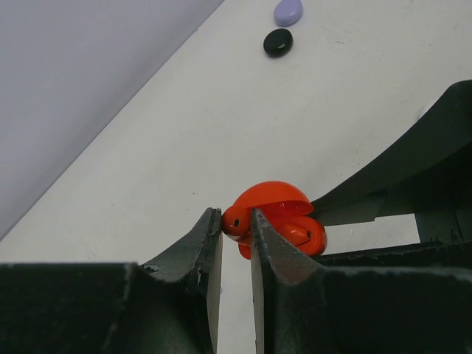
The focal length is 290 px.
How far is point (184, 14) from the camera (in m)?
0.576
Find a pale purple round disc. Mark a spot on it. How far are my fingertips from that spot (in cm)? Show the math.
Where the fingertips would meet: pixel (236, 214), depth ≈ 14.9 cm
Pale purple round disc: pixel (289, 10), depth ≈ 47.5 cm
Ahead = object depth - fingertip depth = 47.5 - 14.9 = 32.6 cm
Right of the fingertips ≈ 8.8 cm
Down from the fingertips ≈ -29.8 cm
Total distance = √(ahead² + right² + down²) = √(32.6² + 8.8² + (-29.8)²) = 45.0 cm
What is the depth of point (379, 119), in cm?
36.9
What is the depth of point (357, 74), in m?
0.403
